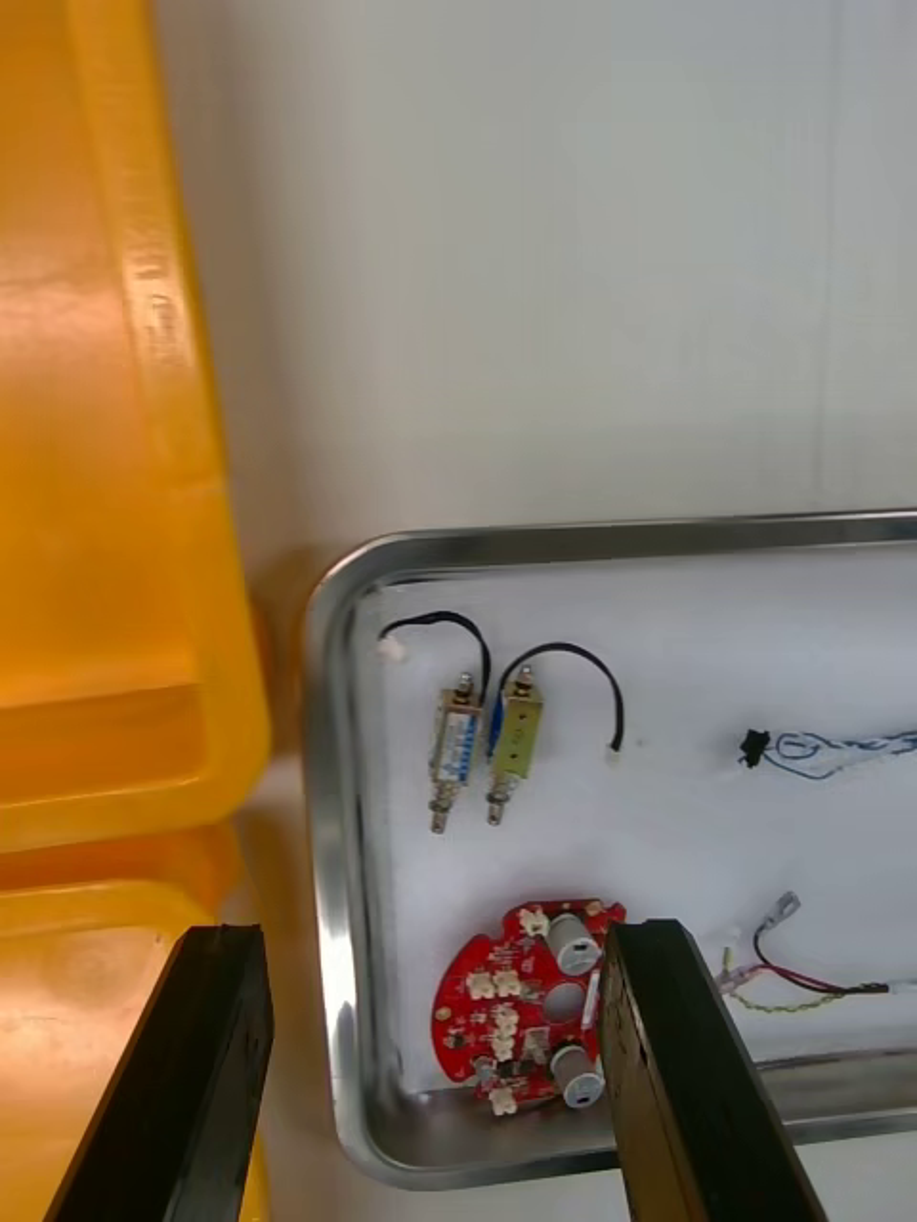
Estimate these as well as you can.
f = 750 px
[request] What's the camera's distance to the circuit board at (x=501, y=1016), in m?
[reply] I'd say 0.285 metres.
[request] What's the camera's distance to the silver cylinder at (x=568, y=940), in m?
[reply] I'd say 0.271 metres.
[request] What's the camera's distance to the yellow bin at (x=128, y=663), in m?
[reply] I'd say 0.256 metres.
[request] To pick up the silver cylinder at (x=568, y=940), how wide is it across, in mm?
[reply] roughly 15 millimetres
